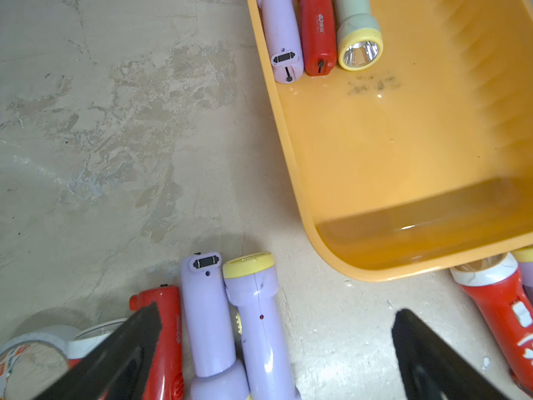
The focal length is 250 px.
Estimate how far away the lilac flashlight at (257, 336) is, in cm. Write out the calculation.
True size ≈ 3.4 cm
Edge pixels: (241, 340), (283, 331)
Apparent size = √((283 − 241)² + (340 − 331)²) = 43 px
Distance = focal length × true size ÷ apparent size = 250 × 3.4 ÷ 43 = 19.8 cm
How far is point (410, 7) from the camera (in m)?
0.310
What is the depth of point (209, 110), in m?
0.280
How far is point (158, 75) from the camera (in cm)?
29.0
